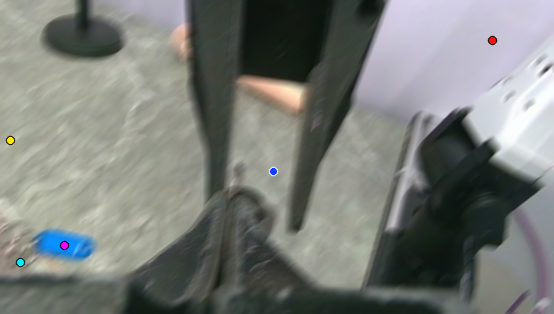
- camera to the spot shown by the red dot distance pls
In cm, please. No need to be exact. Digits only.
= 59
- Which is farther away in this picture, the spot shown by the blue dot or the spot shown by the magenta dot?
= spot shown by the blue dot
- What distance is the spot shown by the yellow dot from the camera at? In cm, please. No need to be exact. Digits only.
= 44
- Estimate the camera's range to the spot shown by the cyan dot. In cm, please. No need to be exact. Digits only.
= 34
